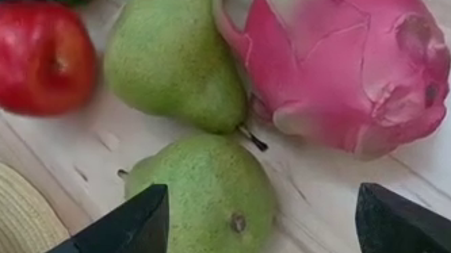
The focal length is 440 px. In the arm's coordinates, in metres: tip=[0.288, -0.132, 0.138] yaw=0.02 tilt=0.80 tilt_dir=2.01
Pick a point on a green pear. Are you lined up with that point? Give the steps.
Green pear: at (199, 211)
Going straight down, the gripper lands at: (350, 251)
Gap right in the image: about -0.056 m
Gap up in the image: about 0.013 m
Image right, in the arm's axes = (cos(yaw), sin(yaw)) = (cos(0.02), sin(0.02)) = (1.000, 0.020)
Image up, in the arm's axes = (-sin(yaw), cos(yaw)) = (-0.020, 1.000)
Move = gap right * image right + gap up * image up = -0.056 * (1.000, 0.020) + 0.013 * (-0.020, 1.000) = (-0.056, 0.012) m
New position = tip + move = (0.288, -0.132) + (-0.056, 0.012) = (0.232, -0.120) m
Length of the move = sqrt((-0.056)^2 + 0.012^2) = 0.057 m
Lined up (within 0.02 m)? 0.057 >= 0.02, so no
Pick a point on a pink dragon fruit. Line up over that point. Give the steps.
Pink dragon fruit: at (341, 33)
Going straight down, the gripper lands at: (350, 251)
Gap right in the image: about 0.017 m, ignoring height (the point only appears left of the landing spot because of the viewpoint)
Gap up in the image: about 0.077 m
Image right, in the arm's axes = (cos(yaw), sin(yaw)) = (cos(0.02), sin(0.02)) = (1.000, 0.020)
Image up, in the arm's axes = (-sin(yaw), cos(yaw)) = (-0.020, 1.000)
Move = gap right * image right + gap up * image up = 0.017 * (1.000, 0.020) + 0.077 * (-0.020, 1.000) = (0.015, 0.077) m
New position = tip + move = (0.288, -0.132) + (0.015, 0.077) = (0.303, -0.055) m
Length of the move = sqrt(0.015^2 + 0.077^2) = 0.078 m
Already lined up (within 0.02 m)? 0.078 >= 0.02, so no
